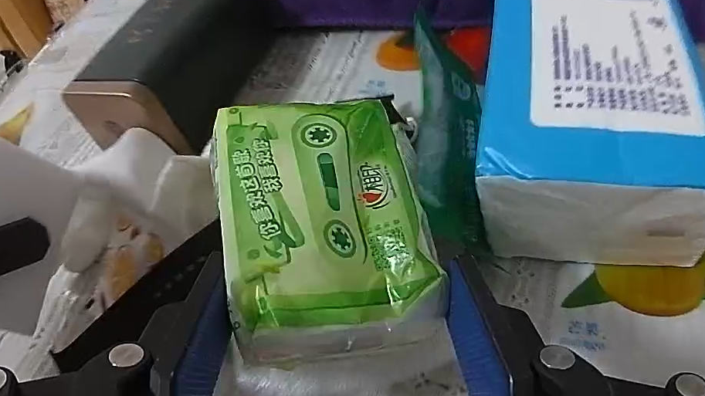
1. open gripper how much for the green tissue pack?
Approximately 0.051m.
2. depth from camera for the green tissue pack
Approximately 0.116m.
